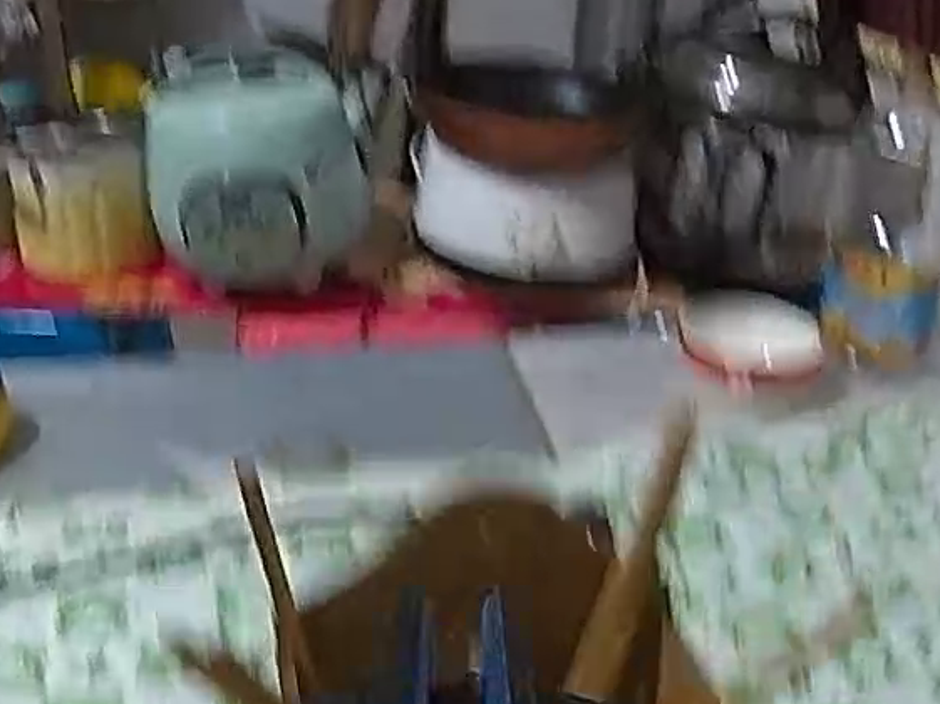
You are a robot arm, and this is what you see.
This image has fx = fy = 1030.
Does the rice cooker near (252, 136) have a width below 96 mm? No
which direction does the rice cooker near (252, 136) have to move sideways to be centered in the pic? Right
